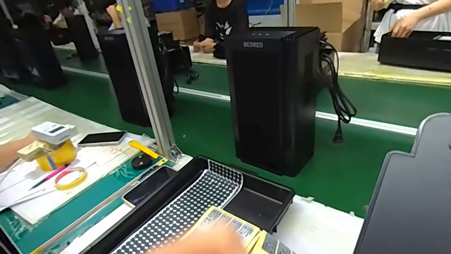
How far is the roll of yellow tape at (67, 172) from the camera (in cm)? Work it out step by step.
Endpoints: (54, 186), (86, 170)
Physical span ~ 10.4 cm
Apparent span = sqrt((86 - 54)**2 + (186 - 170)**2) = 36 px
Focal length ~ 270 px
Distance = focal length * physical span / apparent span = 270 * 10.4 / 36 = 78.0 cm
